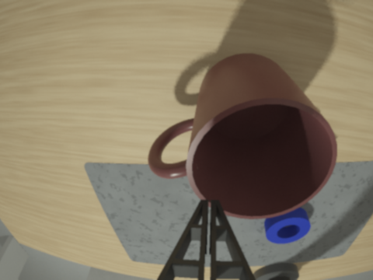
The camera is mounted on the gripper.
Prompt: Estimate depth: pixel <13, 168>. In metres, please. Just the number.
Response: 0.293

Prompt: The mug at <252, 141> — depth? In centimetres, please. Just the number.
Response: 20.9

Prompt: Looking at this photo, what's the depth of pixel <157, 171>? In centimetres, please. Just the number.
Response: 14.7

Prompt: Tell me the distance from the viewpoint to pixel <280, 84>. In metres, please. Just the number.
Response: 0.111

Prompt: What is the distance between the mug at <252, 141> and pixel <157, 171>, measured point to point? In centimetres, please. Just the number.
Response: 10.3

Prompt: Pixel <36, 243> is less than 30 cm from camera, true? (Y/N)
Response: N.

